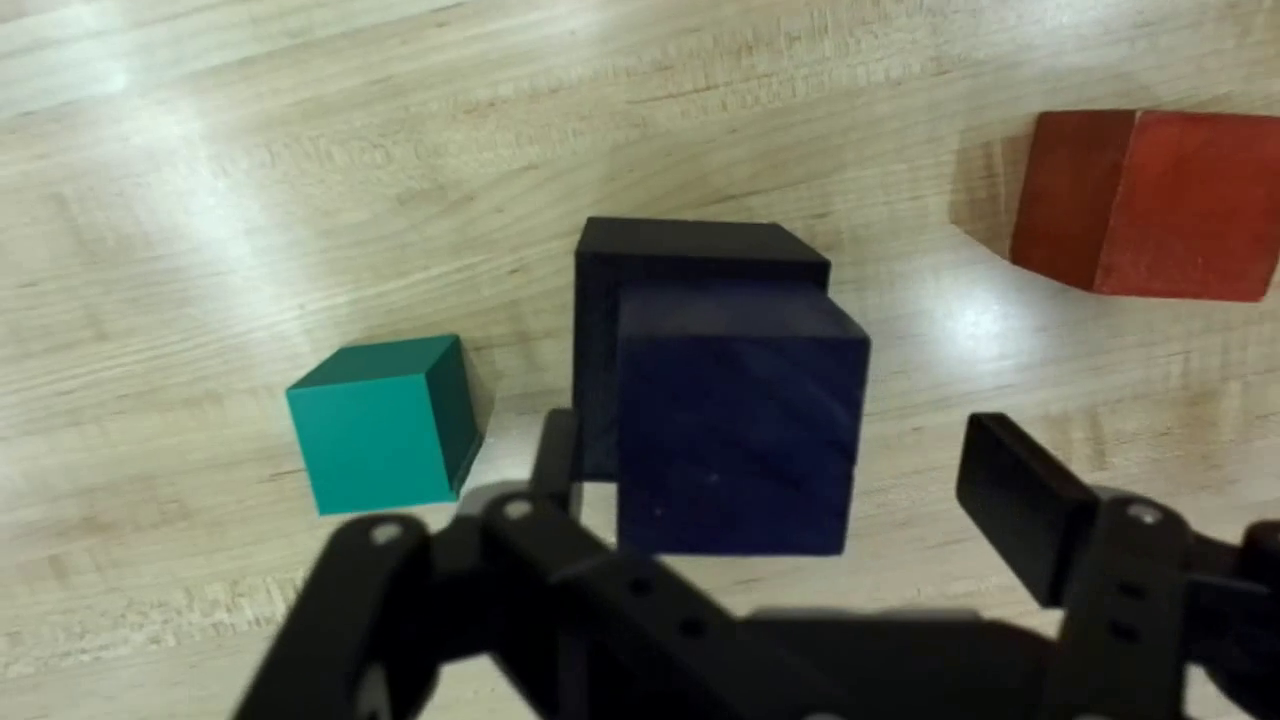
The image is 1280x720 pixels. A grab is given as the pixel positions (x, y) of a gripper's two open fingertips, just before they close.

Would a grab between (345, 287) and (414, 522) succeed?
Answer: Yes

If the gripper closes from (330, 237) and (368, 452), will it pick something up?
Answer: No

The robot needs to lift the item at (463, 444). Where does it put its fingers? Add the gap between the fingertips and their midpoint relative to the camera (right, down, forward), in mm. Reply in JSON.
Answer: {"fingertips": [[317, 321], [500, 477]], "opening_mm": 82, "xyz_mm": [-80, 15, 256]}

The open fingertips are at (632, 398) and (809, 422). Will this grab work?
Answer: No

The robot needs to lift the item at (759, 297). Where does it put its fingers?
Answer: [[575, 402], [868, 409]]

